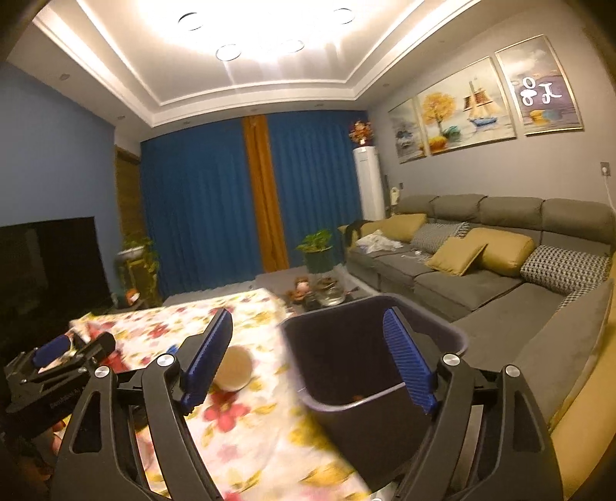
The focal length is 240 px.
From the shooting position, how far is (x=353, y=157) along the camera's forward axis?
3.485 metres

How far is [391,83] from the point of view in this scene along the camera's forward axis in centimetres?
238.1

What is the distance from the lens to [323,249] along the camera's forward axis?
1.553 metres

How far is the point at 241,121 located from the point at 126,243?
234.4 cm

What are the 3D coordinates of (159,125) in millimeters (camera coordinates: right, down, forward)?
(-2023, -1735, 2475)

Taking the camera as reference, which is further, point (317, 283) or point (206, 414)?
point (317, 283)

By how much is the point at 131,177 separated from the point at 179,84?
1485mm

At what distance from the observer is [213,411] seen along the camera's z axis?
25.7 centimetres

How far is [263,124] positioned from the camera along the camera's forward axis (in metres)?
3.152

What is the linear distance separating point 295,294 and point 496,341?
116.0cm

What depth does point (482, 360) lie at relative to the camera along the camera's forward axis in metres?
0.616

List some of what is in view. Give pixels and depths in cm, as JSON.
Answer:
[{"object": "grey sofa", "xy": [481, 274], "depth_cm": 132.7}, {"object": "cup", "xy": [233, 368], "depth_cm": 30.5}]

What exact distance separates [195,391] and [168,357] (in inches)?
0.62

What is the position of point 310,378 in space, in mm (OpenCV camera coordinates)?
(7, 238, 405)

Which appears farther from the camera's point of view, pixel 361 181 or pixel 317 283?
pixel 361 181

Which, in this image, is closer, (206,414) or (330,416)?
(330,416)

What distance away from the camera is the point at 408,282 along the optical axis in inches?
66.13

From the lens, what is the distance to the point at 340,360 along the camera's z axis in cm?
42.5
